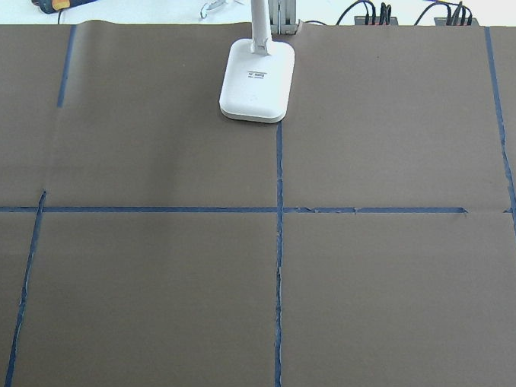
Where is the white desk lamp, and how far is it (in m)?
(256, 87), 0.957 m
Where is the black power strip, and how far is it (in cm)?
(385, 16), 110.9 cm
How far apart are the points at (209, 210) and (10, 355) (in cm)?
37.8
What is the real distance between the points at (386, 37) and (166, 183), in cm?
51.4
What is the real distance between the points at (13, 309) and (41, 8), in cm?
74.6
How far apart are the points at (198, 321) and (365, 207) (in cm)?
33.6
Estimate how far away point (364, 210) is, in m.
0.896
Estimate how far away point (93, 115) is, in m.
0.957
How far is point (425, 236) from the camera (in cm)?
88.6
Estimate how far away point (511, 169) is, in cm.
93.0
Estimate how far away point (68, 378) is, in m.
0.792
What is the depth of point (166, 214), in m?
0.892
